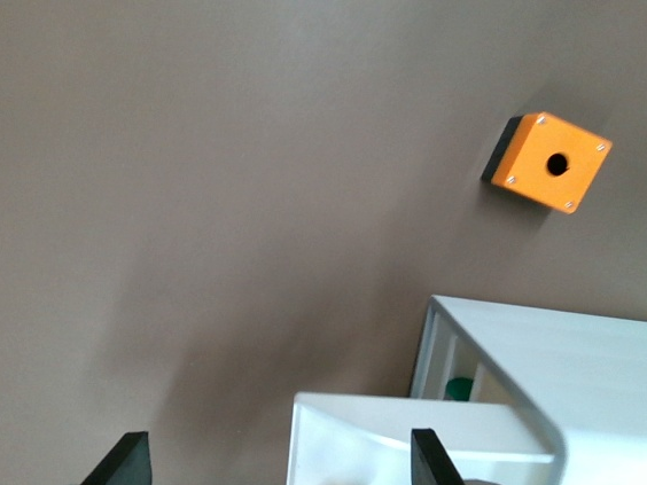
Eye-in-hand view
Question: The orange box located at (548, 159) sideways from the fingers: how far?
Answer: 243 mm right

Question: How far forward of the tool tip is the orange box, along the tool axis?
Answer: ~277 mm

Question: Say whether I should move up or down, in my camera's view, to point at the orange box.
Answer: up

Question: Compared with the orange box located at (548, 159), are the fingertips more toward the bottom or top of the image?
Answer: bottom

